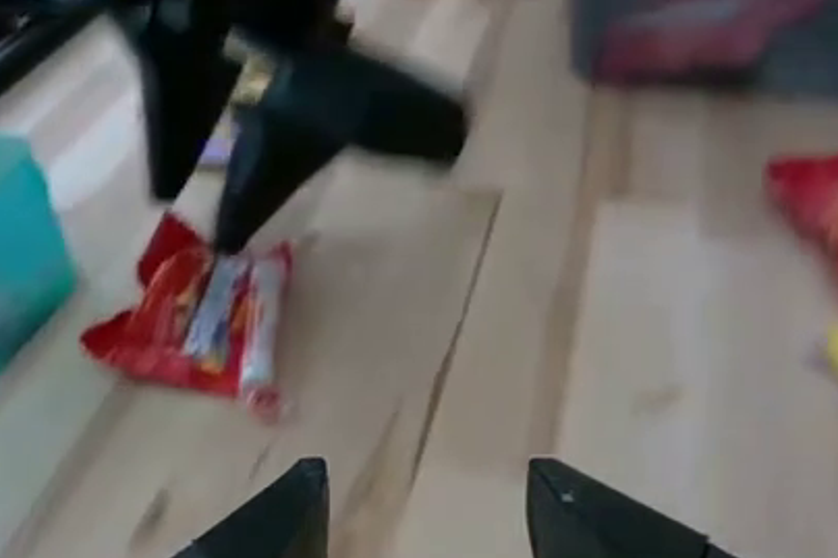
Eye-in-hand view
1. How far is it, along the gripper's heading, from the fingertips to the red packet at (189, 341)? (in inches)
Looks like 6.5 in.
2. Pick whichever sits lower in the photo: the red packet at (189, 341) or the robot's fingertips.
The robot's fingertips are lower in the photo.
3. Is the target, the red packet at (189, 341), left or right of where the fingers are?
Left.
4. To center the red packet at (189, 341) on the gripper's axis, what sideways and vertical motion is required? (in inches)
Shift 3.3 in to the left and 1.1 in down.
